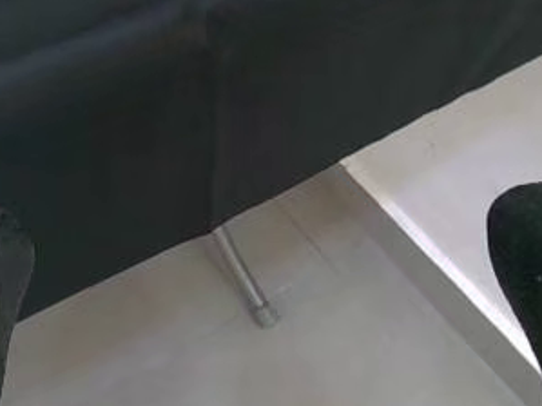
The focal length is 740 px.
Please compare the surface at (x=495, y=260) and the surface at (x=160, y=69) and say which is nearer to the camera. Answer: surface at (x=495, y=260)
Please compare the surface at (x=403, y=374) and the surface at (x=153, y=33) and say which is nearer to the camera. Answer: surface at (x=153, y=33)
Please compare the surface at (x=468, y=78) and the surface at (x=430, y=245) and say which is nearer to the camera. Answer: surface at (x=468, y=78)
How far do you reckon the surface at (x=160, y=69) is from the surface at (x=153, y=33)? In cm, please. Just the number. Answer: 1.4
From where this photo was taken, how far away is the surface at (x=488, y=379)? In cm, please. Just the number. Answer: 93.0
